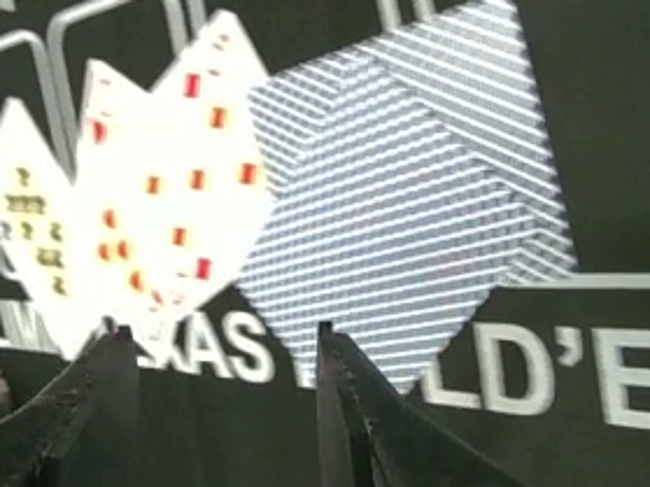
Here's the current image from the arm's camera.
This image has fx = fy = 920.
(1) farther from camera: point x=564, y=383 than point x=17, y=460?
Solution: yep
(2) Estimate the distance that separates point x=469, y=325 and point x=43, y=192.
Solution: 19.0 cm
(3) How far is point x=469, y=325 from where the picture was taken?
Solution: 22.2 cm
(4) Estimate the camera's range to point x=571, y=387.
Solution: 20.7 cm
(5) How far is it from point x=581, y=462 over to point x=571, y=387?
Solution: 1.8 cm
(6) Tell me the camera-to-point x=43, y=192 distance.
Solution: 34.2 cm
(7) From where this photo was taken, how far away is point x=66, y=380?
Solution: 12.0 cm
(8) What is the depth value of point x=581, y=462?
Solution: 21.0 cm
